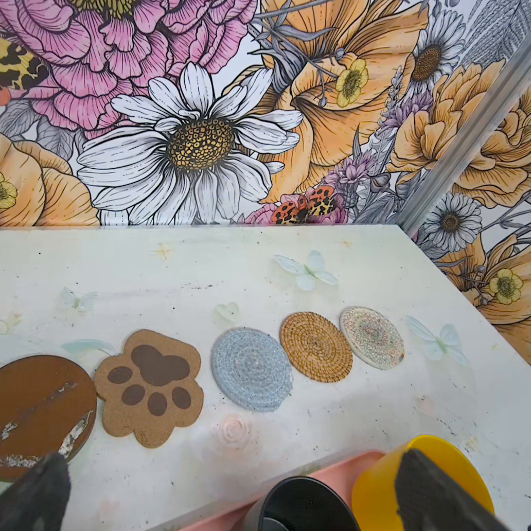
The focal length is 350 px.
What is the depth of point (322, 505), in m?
0.269
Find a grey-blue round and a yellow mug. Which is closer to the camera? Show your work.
Grey-blue round: at (252, 367), depth ~ 42.9 cm
Yellow mug: at (375, 499), depth ~ 31.6 cm
Depths: 31.6 < 42.9
Answer: yellow mug
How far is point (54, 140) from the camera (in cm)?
44.2
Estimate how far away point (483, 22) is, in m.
0.557
